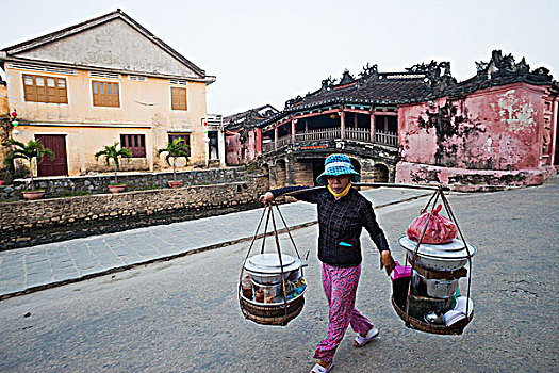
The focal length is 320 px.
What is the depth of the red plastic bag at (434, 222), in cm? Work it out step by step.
Opposite edges: (406, 230), (457, 230)
Physical span ≈ 38.0 cm
Span in pixels = 457 − 406 = 51 px
Distance from the camera = focal length × physical span / span in pixels = 320 × 38.0 / 51 = 238.4 cm
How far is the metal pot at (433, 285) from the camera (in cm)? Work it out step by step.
Opposite edges: (412, 281), (460, 292)
Physical span ≈ 36.2 cm
Span in pixels = √((460 − 412)² + (292 − 281)²) = 49 px
Distance from the camera = focal length × physical span / span in pixels = 320 × 36.2 / 49 = 236.4 cm
